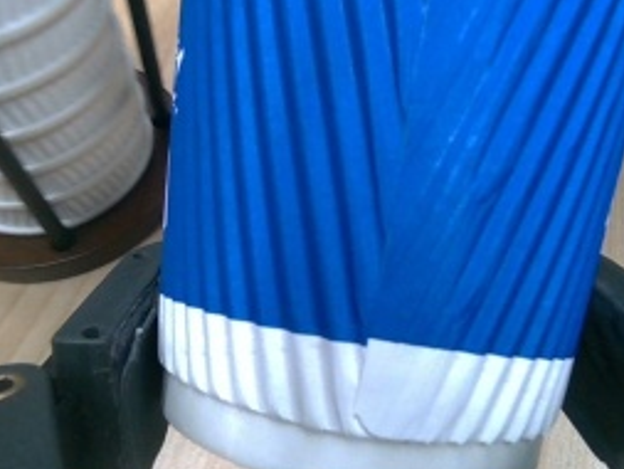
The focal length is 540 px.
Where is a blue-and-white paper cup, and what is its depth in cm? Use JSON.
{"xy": [410, 80], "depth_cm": 5.1}
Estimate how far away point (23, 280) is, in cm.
18.7
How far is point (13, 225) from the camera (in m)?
0.182
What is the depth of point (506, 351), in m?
0.060
